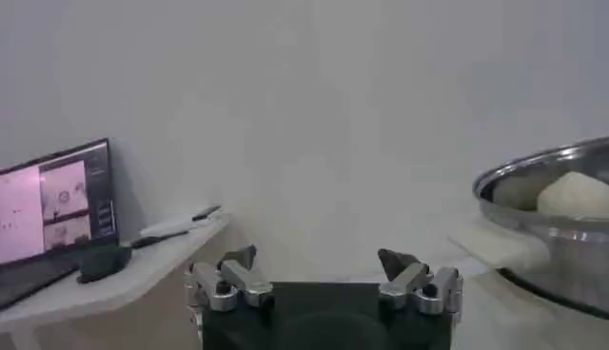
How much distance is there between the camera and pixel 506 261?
0.25 m

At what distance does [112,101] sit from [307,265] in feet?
2.01

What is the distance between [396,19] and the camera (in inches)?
23.72

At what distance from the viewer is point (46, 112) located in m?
0.80

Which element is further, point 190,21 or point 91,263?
point 190,21

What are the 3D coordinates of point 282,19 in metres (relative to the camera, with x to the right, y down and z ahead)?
(-0.043, -0.325, 0.652)

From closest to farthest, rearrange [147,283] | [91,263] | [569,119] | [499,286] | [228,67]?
[499,286] → [147,283] → [91,263] → [569,119] → [228,67]

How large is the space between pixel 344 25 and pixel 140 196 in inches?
24.26

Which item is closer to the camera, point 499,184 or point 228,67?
point 499,184

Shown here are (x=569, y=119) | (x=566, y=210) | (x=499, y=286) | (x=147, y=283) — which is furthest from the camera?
(x=569, y=119)

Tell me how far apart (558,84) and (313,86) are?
44.4 centimetres

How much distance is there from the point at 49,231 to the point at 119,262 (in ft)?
1.27

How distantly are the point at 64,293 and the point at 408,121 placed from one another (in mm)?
652

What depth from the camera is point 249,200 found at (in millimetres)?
717

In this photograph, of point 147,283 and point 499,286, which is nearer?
point 499,286

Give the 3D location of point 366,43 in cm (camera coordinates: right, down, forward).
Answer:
(12.8, -26.3, 62.2)

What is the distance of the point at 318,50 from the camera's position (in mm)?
645

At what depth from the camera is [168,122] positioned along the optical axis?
0.74 m

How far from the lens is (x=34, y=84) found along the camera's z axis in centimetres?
79.4

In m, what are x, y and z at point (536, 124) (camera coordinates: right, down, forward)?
(0.429, -0.094, 0.571)

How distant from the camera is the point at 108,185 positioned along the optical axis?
28.56 inches

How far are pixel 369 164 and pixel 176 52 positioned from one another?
50.1cm

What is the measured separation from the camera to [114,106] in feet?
2.49
